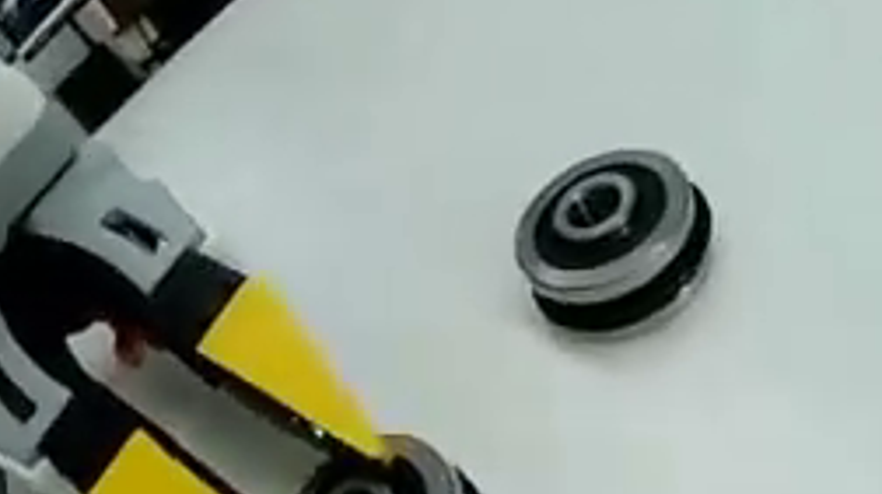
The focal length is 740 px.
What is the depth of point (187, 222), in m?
0.172
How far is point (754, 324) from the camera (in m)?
0.137
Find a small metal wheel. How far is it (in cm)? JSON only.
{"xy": [614, 247], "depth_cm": 14.8}
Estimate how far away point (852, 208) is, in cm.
14.1
